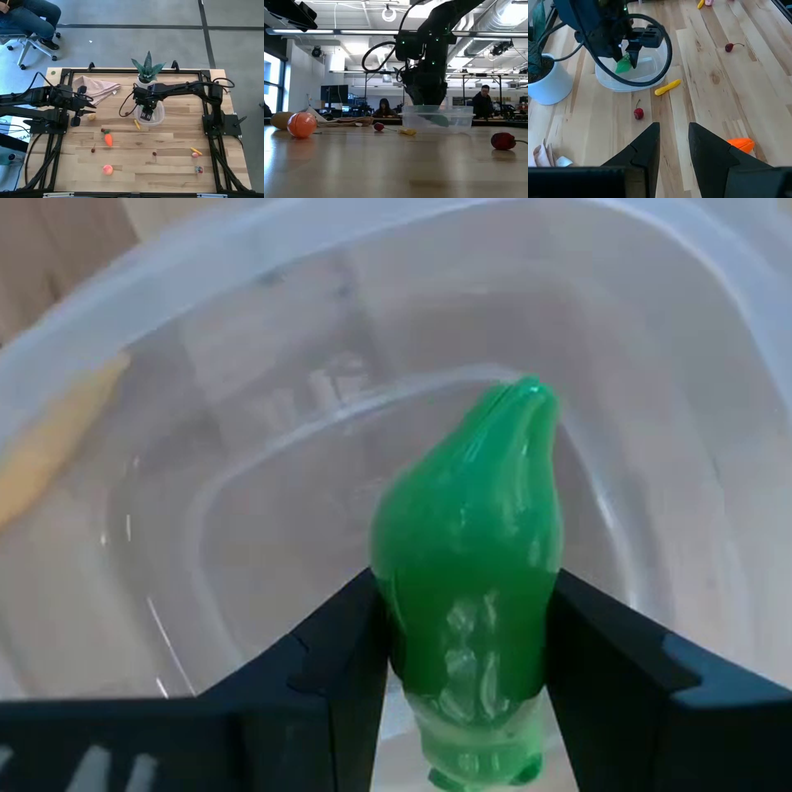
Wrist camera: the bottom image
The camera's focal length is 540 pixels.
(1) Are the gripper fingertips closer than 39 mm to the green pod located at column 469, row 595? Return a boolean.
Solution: true
